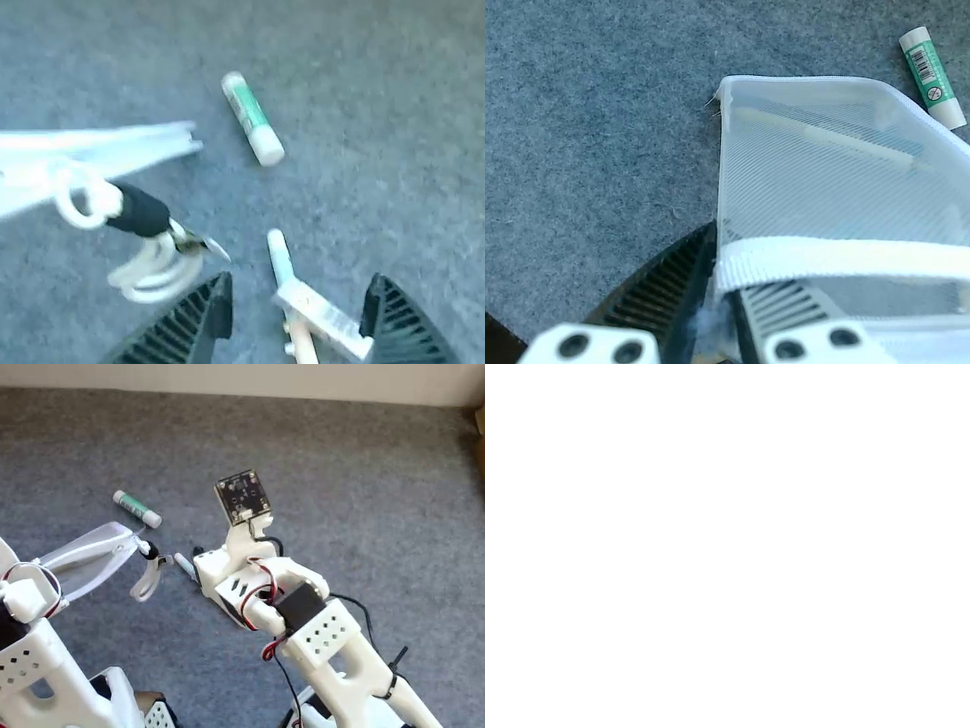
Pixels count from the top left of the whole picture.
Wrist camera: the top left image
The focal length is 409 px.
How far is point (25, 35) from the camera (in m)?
0.42
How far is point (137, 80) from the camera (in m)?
0.37
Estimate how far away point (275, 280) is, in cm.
26.4
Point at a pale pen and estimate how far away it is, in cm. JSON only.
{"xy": [302, 337], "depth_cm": 23.8}
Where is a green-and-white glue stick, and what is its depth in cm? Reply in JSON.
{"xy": [252, 129], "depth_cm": 29.8}
